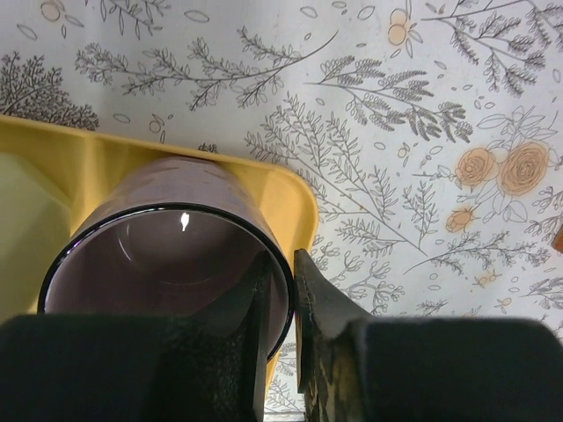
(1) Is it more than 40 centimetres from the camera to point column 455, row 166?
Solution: no
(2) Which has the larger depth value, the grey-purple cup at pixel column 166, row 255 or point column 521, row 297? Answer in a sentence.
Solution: Point column 521, row 297 lies farther out.
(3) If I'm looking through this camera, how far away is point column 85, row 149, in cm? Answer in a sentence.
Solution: That's 17.6 centimetres.
